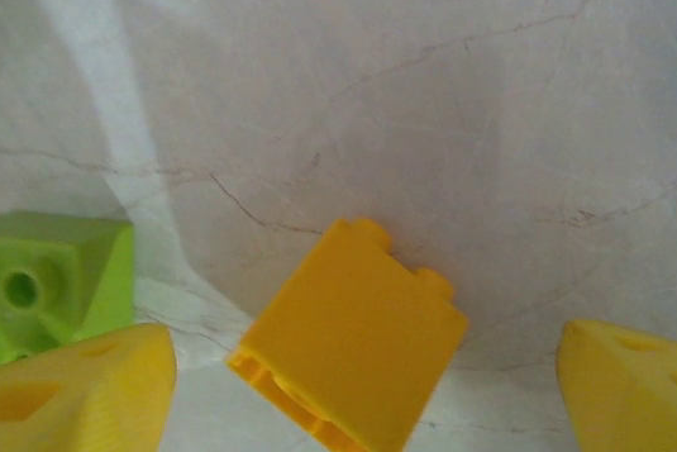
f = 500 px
- How far are you from the green brick located at (46, 281)? Measure from the fingertips.
A: 0.06 m B: 0.01 m C: 0.02 m D: 0.03 m
- A: 0.06 m
